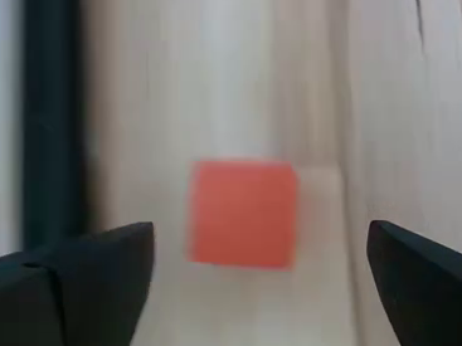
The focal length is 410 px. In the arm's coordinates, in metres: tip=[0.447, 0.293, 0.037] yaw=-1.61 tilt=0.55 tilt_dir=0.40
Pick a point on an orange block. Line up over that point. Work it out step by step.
Orange block: pixel (243, 190)
Going straight down, the gripper lands at: (263, 240)
Offset right in the image ≈ -0.005 m
Offset up in the image ≈ 0.014 m
Image right, in the arm's axes = (cos(yaw), sin(yaw)) = (cos(-1.61), sin(-1.61)) = (-0.039, -0.999)
Image up, in the arm's axes = (-sin(yaw), cos(yaw)) = (0.999, -0.039)
Move = offset right * image right + offset up * image up = -0.005 * (-0.039, -0.999) + 0.014 * (0.999, -0.039) = (0.014, 0.004) m
Target = tip + move = (0.447, 0.293) + (0.014, 0.004) = (0.461, 0.297) m
Distance to move = sqrt(0.014^2 + 0.004^2) = 0.015 m
Lined up to begin with (within 0.02 m)? 0.015 < 0.02, so yes
